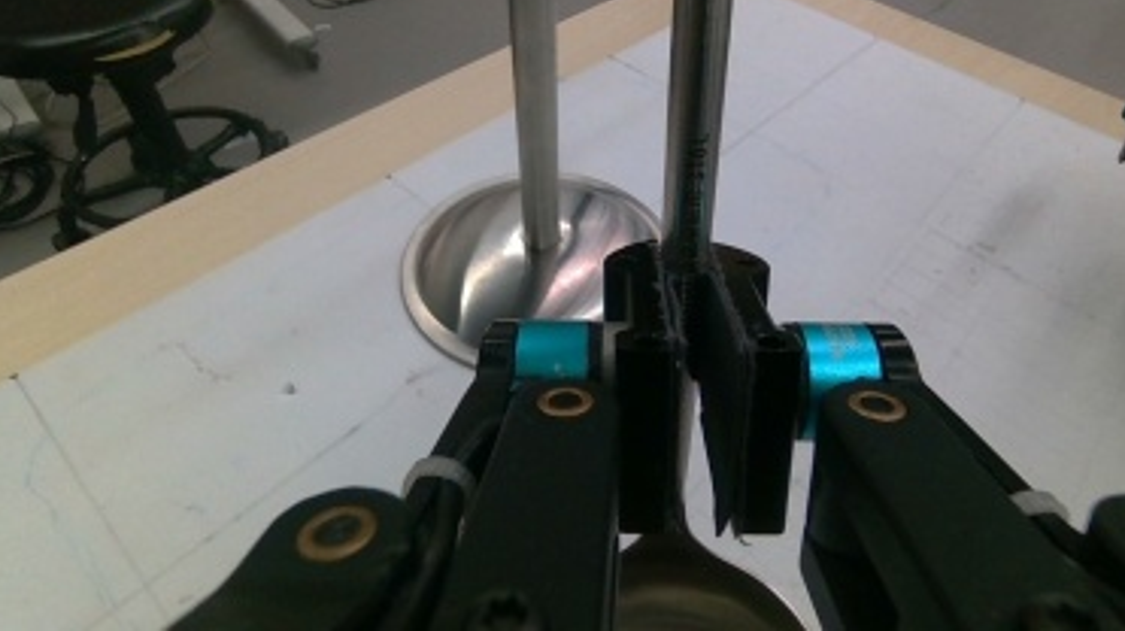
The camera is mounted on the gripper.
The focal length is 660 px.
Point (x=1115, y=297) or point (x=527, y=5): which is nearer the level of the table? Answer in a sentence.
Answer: Of point (x=1115, y=297) and point (x=527, y=5), point (x=1115, y=297) is lower.
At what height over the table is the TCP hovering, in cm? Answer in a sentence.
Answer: The tool tip's height over the table is 17.9 cm.
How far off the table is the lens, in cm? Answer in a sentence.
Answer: The lens's height over the table is 26.8 cm.
